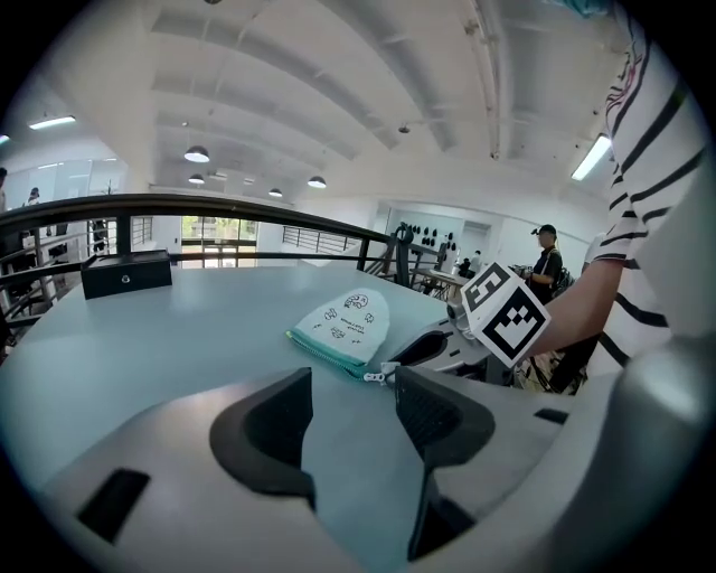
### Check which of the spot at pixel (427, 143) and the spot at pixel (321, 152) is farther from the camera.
Looking at the spot at pixel (427, 143) and the spot at pixel (321, 152), the one further back is the spot at pixel (321, 152).

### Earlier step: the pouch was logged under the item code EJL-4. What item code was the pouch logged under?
The pouch was logged under item code EJL-4.

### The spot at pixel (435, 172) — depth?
Looking through the camera, the spot at pixel (435, 172) is about 11.6 ft away.

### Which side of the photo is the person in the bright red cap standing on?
The right, but the cap is black.

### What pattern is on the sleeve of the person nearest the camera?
Dark stripes on white

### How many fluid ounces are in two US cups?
16 fluid ounces

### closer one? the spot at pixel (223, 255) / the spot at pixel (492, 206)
Weighing the spot at pixel (223, 255) against the spot at pixel (492, 206) for camera distance, the nearer is the spot at pixel (223, 255).

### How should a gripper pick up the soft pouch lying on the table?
Pinch it gently by an edge and lift slowly so the fabric doesn't slip.

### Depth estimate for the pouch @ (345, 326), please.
The z-distance from the camera to the pouch @ (345, 326) is 1.0 ft.

